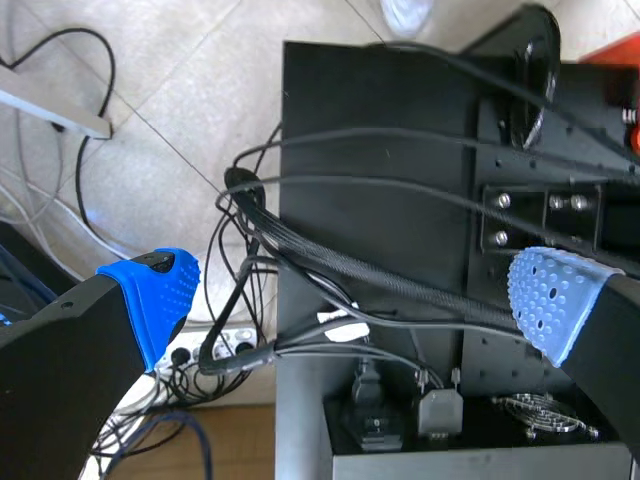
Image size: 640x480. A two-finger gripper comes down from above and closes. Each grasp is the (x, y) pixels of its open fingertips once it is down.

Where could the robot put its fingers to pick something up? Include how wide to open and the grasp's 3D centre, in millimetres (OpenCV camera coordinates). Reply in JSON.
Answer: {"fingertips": [[440, 28], [460, 104]], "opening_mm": 62, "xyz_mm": [104, -147, 316]}

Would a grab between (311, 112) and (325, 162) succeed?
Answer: Yes

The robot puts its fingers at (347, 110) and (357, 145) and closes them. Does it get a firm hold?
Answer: No

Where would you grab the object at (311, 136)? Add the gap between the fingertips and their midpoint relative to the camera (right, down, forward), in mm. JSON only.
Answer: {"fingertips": [[302, 122], [310, 157]], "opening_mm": 29, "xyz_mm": [-13, -87, 317]}

